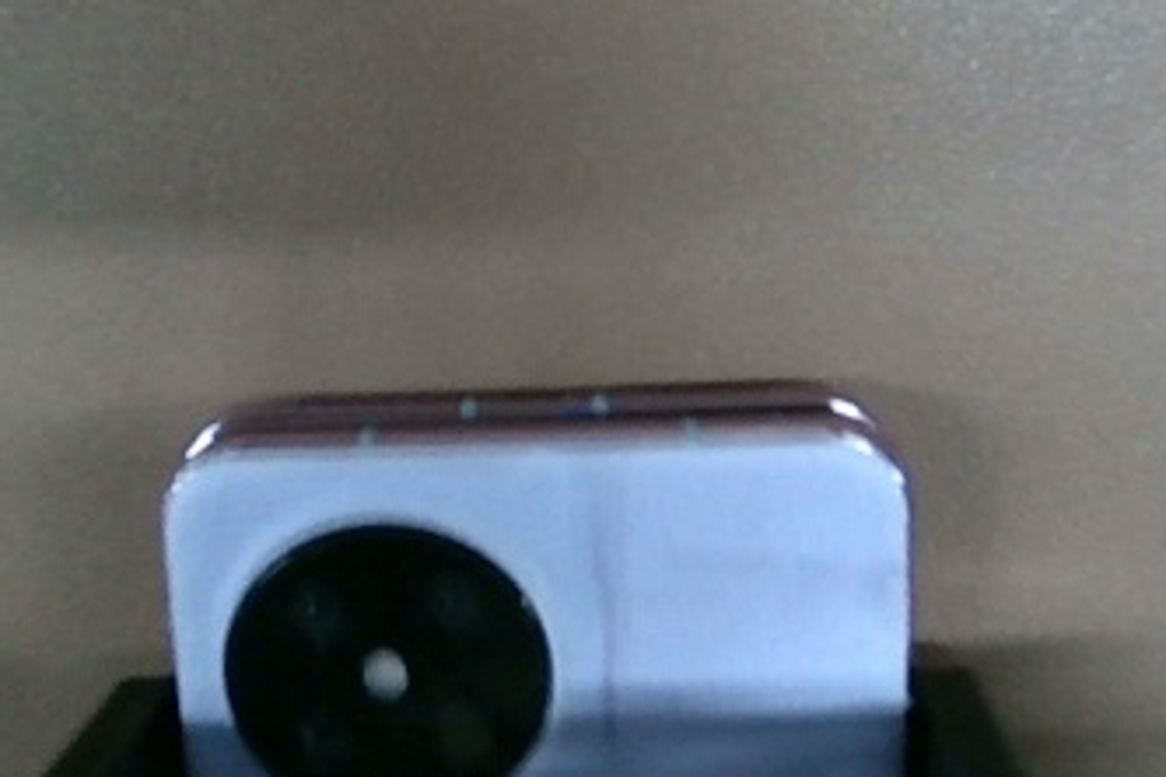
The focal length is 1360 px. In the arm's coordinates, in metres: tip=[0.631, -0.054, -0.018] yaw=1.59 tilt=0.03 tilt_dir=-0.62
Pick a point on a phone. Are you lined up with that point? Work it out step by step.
Phone: at (544, 596)
Going straight down, the gripper lands at: (549, 708)
Offset right in the picture ≈ 0.003 m
Offset up in the picture ≈ 0.028 m
Picture right, in the arm's axes = (cos(yaw), sin(yaw)) = (cos(1.59), sin(1.59)) = (-0.019, 1.000)
Picture up, in the arm's axes = (-sin(yaw), cos(yaw)) = (-1.000, -0.019)
Move = offset right · picture right + offset up · picture up = 0.003 · (-0.019, 1.000) + 0.028 · (-1.000, -0.019) = (-0.028, 0.002) m
Goal = tip + move = (0.631, -0.054) + (-0.028, 0.002) = (0.603, -0.052) m
Length of the move = √((-0.028)² + 0.002²) = 0.028 m
Lined up (within 0.02 m)? 0.028 ≥ 0.02, so no
